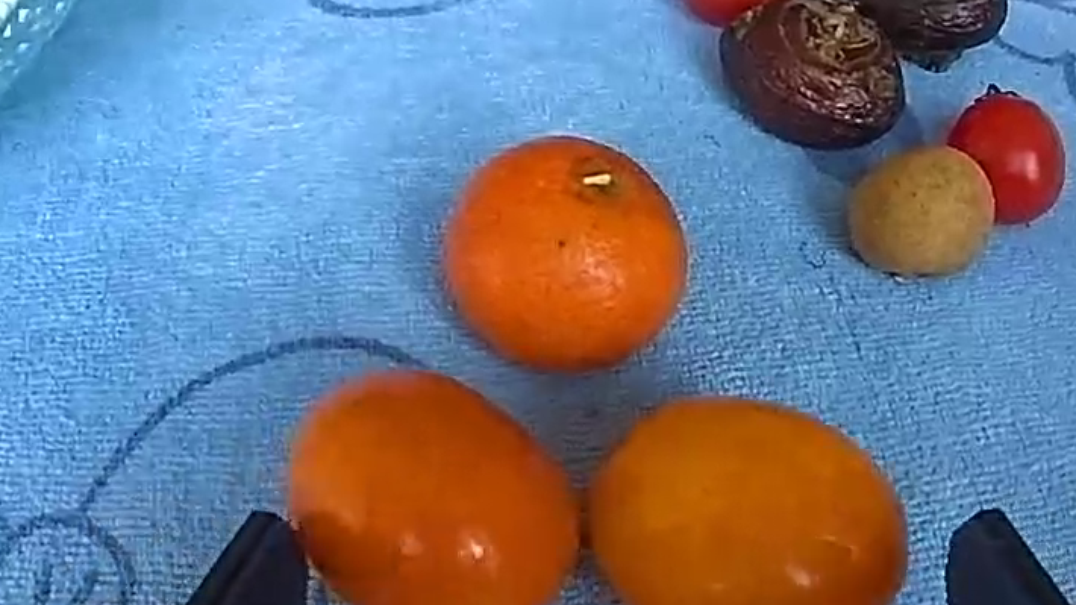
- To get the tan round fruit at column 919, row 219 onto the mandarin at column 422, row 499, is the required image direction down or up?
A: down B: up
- A: down
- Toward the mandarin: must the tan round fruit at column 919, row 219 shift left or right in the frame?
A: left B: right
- A: left
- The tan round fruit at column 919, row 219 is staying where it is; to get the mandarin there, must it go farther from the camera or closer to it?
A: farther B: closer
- A: farther
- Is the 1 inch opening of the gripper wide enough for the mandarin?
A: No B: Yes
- A: No
